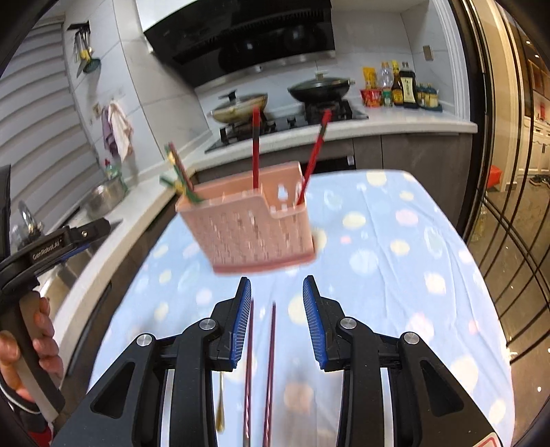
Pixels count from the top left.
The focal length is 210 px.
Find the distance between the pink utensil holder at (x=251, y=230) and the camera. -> 12 in.
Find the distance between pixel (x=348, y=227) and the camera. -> 15 in.
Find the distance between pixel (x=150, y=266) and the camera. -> 17 in.
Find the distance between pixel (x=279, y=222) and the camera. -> 11 in.
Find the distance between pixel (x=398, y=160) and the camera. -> 29 in.
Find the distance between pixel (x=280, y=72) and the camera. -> 40 in.
